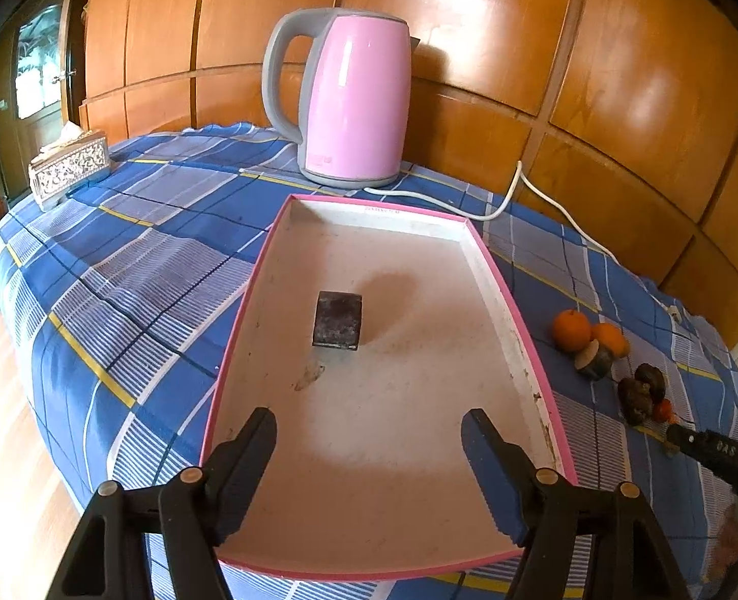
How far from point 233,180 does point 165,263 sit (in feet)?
0.640

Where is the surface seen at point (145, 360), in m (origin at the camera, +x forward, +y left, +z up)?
(0.167, 0.149, -0.037)

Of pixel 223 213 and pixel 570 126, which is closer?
pixel 223 213

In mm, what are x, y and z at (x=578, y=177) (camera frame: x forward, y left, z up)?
(420, -358, 220)

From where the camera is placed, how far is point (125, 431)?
0.431ft

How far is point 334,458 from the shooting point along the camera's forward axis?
0.147 m

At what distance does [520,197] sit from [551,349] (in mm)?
352

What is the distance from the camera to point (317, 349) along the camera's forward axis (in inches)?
7.75

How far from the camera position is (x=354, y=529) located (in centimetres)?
12.0

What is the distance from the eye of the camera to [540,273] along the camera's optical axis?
13.13 inches

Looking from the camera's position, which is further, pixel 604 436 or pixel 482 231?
pixel 482 231

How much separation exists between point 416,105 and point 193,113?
1.853 ft

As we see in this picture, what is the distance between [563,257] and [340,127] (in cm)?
34.6

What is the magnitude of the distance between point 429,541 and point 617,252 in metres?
0.597

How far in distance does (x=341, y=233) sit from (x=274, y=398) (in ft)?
0.602

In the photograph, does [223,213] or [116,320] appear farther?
[223,213]

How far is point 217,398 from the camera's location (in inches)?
5.23

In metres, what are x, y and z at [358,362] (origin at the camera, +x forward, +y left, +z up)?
(0.194, 0.007, -0.039)

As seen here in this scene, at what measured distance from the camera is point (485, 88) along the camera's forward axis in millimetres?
401

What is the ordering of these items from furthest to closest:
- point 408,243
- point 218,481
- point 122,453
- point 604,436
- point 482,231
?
1. point 482,231
2. point 408,243
3. point 604,436
4. point 122,453
5. point 218,481

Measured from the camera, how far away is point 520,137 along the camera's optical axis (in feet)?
1.411

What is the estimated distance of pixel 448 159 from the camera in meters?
0.501

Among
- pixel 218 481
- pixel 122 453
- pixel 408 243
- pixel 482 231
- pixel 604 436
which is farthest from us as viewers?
pixel 482 231
